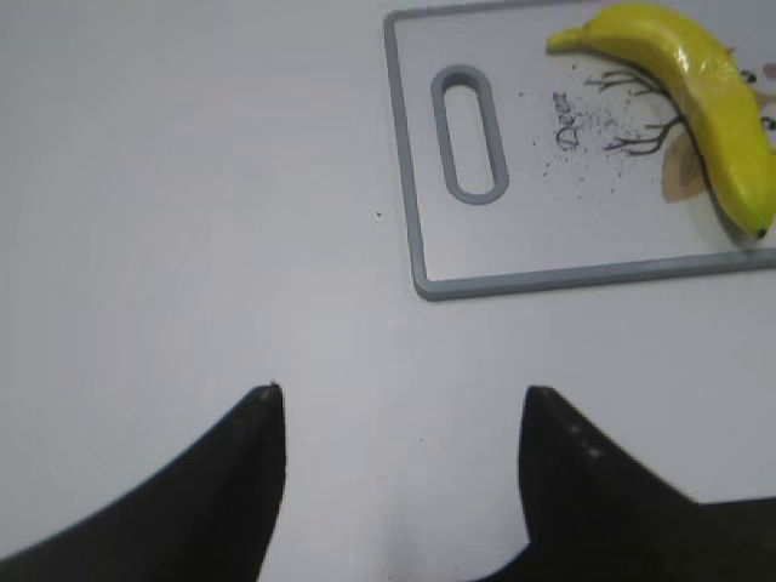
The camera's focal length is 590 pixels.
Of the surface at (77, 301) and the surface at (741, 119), the surface at (741, 119) is higher.
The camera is 324 mm above the table.
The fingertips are 202 mm off the table.
